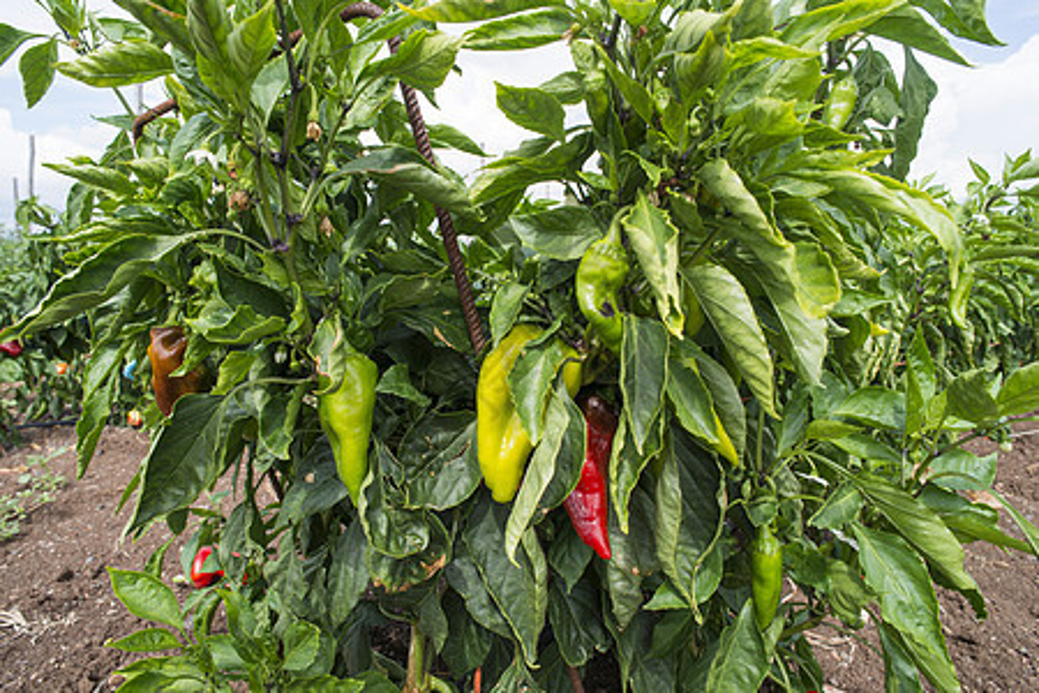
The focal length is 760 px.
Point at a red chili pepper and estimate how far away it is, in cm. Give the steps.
Position in the image: (594, 479)
Edges: (589, 546), (599, 398)
Apparent span = √((599 - 589)² + (546 - 398)²) = 148 px
True span ≈ 11.3 cm
Depth = focal length · true span / apparent span = 760 · 11.3 / 148 = 58.0 cm
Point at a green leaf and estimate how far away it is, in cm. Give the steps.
Position in the image: (772, 266)
Edges: (716, 160), (820, 375)
Apparent span = √((820 - 716)² + (375 - 160)²) = 239 px
True span ≈ 15.3 cm
Depth = focal length · true span / apparent span = 760 · 15.3 / 239 = 48.7 cm
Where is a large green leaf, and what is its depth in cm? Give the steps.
Position in the image: (548, 467)
Edges: (511, 560), (576, 405)
Apparent span = √((576 - 511)² + (560 - 405)²) = 168 px
True span ≈ 11.5 cm
Depth = focal length · true span / apparent span = 760 · 11.5 / 168 = 52.0 cm
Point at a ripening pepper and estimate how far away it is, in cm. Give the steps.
Position in the image: (504, 416)
Edges: (495, 500), (525, 324)
Apparent span = √((525 - 495)² + (500 - 324)²) = 179 px
True span ≈ 13.3 cm
Depth = focal length · true span / apparent span = 760 · 13.3 / 179 = 56.5 cm
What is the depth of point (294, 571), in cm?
66.0
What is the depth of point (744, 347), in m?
0.492
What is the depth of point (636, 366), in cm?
50.3
